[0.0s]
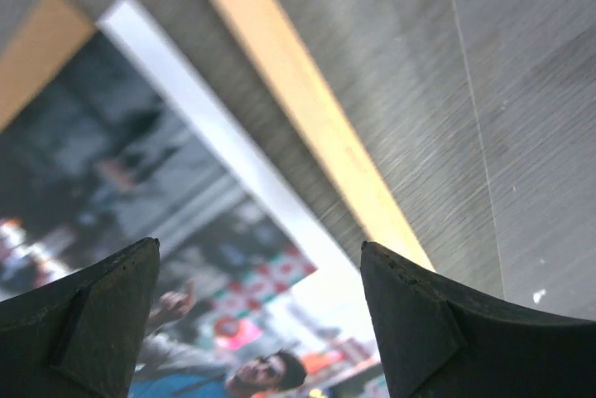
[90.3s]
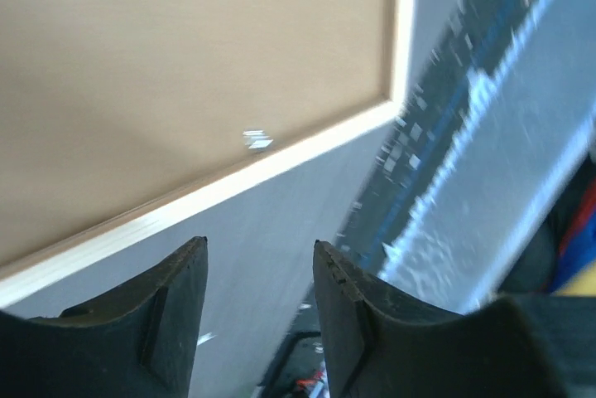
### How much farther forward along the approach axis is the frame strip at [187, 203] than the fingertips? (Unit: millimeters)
54 millimeters

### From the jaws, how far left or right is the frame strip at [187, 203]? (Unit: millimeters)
left by 43 millimeters

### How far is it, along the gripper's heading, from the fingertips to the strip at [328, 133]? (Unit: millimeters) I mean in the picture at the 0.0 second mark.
58 millimeters

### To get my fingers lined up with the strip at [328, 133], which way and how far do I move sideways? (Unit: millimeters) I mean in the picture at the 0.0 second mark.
right by 34 millimeters

